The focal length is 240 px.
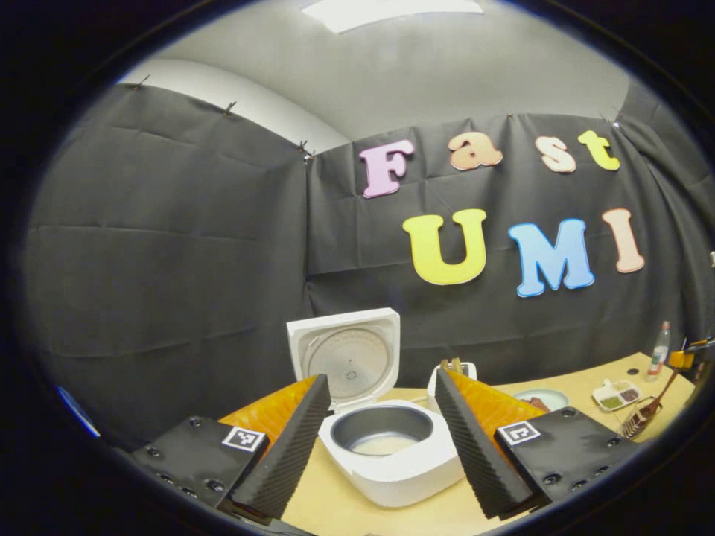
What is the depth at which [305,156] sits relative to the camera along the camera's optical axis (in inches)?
56.68

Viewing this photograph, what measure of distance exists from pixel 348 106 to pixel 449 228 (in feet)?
8.364

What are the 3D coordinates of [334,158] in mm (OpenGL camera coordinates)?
(-160, 784, -1362)

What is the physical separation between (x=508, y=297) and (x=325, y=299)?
83.6 cm

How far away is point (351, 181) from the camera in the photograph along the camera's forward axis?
125.3 centimetres

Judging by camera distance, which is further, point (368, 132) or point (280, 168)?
point (368, 132)

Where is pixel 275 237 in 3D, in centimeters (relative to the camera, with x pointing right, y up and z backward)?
(-40.7, 17.2, -111.4)

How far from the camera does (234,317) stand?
2.738ft

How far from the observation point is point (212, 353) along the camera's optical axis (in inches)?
27.84

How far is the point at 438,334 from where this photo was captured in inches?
34.93

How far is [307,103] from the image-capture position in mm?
2274

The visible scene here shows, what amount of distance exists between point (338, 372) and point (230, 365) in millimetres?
534

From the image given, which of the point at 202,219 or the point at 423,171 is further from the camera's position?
the point at 423,171

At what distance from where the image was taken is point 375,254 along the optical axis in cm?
108.9

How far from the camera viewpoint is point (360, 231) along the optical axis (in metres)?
1.156

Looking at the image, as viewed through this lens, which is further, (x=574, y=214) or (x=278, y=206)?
(x=278, y=206)

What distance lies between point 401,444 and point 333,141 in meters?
3.385

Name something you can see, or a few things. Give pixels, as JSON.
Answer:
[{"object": "white rice cooker", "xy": [392, 465]}, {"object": "spoon", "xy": [651, 405]}]
